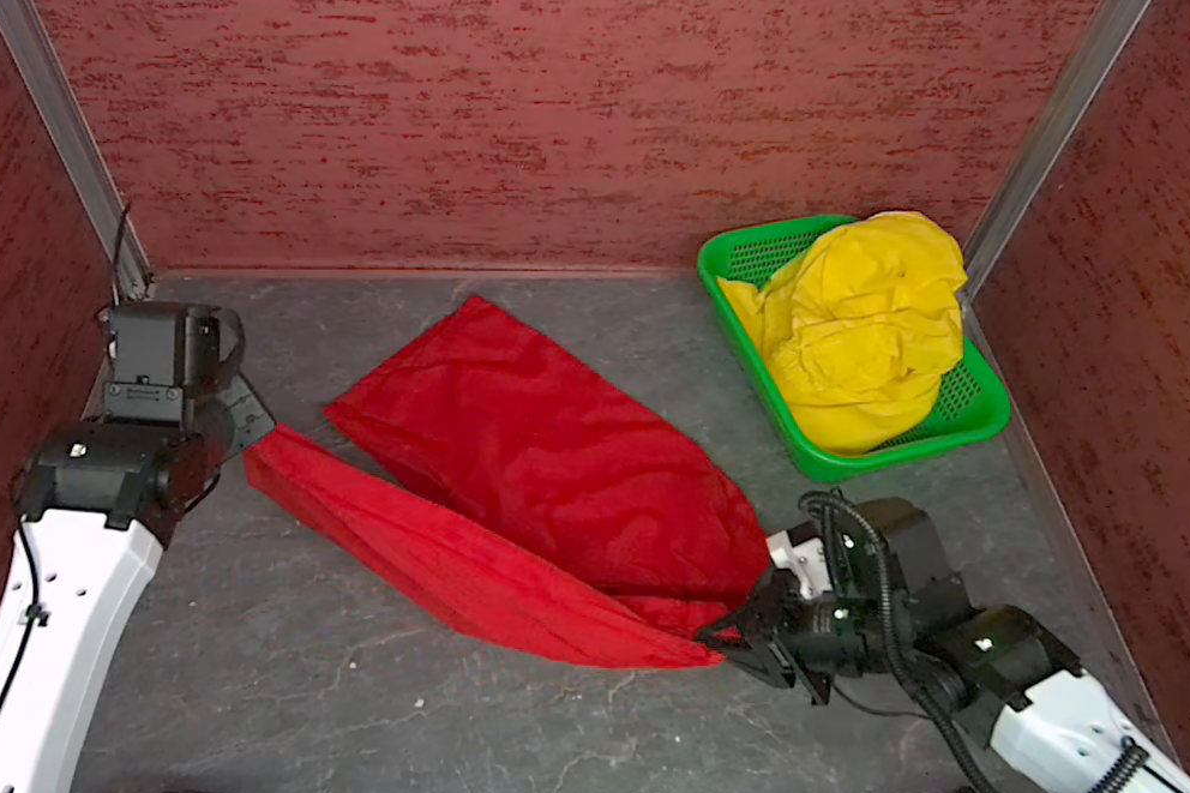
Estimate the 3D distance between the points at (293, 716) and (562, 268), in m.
0.701
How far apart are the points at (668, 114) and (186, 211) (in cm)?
65.9
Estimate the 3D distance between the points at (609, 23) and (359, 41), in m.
0.283
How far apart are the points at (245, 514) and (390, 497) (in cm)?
31.7
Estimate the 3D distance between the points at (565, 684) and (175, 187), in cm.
80.4
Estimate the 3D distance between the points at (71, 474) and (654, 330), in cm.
83.1
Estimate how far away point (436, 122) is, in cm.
107.3
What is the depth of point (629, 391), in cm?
111.3
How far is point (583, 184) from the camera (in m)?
1.151
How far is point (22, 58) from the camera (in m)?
0.982
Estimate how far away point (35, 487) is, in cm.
47.9
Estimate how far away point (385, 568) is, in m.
0.762
